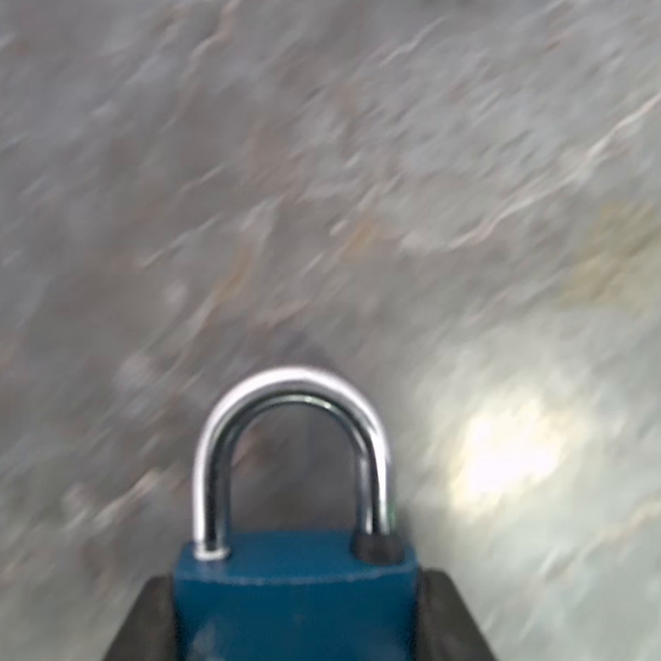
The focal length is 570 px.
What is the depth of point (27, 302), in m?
0.10
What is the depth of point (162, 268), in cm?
10.0
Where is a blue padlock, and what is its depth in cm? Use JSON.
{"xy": [294, 604], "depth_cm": 8.0}
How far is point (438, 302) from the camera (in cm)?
9.9
